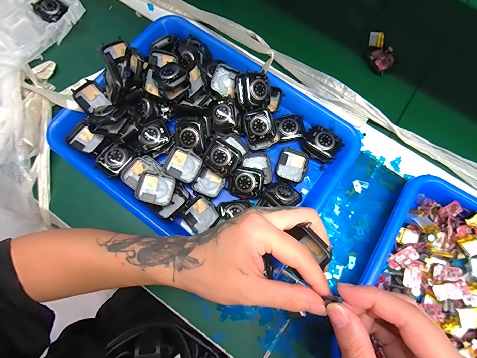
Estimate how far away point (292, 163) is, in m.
0.319
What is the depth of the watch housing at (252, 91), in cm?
31.9
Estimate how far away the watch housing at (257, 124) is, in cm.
32.0
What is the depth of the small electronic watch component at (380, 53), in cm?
37.1
